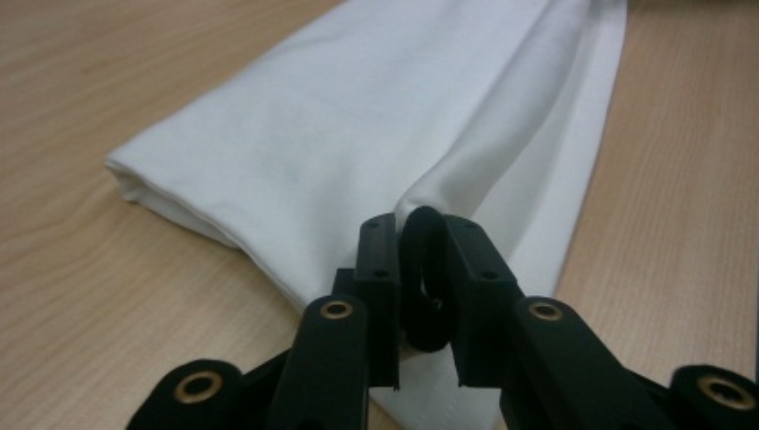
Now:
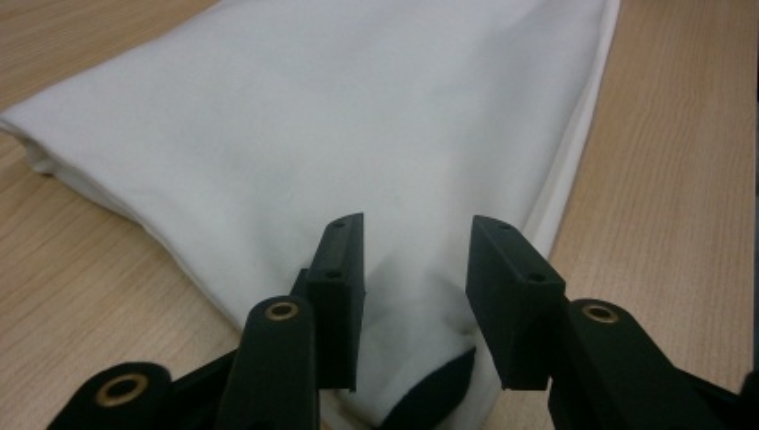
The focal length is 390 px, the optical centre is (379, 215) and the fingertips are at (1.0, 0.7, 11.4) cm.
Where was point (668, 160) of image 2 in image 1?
[676, 179]
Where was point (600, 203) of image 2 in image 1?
[612, 218]
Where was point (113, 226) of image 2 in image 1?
[190, 242]
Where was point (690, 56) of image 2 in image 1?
[698, 83]
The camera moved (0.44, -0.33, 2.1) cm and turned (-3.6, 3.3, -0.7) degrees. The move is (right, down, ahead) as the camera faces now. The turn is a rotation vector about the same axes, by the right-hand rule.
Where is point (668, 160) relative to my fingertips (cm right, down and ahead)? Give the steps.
Match in image 1: (676, 179)
Lens distortion: small
Without the rotation = (676, 179) rotated by (3.6, -3.3, 0.7) degrees = (644, 159)
Parallax in x = 644 − 668 = -24 px
Pixels from centre = 644 − 379 = 265 px
Depth = (focal length × move right − pixels from centre × move ahead) ÷ parallax = (390 × 0.44 − 265 × 2.1) ÷ (-24) = (171.6 − 556.5) ÷ (-24) = -384.9 ÷ (-24) = 16.0 cm
Right of the camera ≈ 12.0 cm
Down from the camera ≈ -2.3 cm
From the fingertips = (right, down, depth) − fingertips = (12.0, -2.3, 16.0) − (1.0, 0.7, 11.4) = (11.0, -3.0, 4.6) cm
Between the fingers? no
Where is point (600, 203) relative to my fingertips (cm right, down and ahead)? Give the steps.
Match in image 1: (612, 218)
Lens distortion: small
Without the rotation = (612, 218) rotated by (3.6, -3.3, 0.7) degrees = (583, 196)
Parallax in x = 583 − 600 = -17 px
Pixels from centre = 583 − 379 = 204 px
Depth = (focal length × move right − pixels from centre × move ahead) ÷ parallax = (390 × 0.44 − 204 × 2.1) ÷ (-17) = (171.6 − 428.4) ÷ (-17) = -256.8 ÷ (-17) = 15.1 cm
Right of the camera = (x − centre x) × depth ÷ focal length = (600 − 379) × 15.1 ÷ 390 = 8.6 cm
Down from the camera = (y − centre y) × depth ÷ focal length = (203 − 215) × 15.1 ÷ 390 = -0.5 cm
From the fingertips = (right, down, depth) − fingertips = (8.6, -0.5, 15.1) − (1.0, 0.7, 11.4) = (7.6, -1.2, 3.7) cm
Between the fingers? no
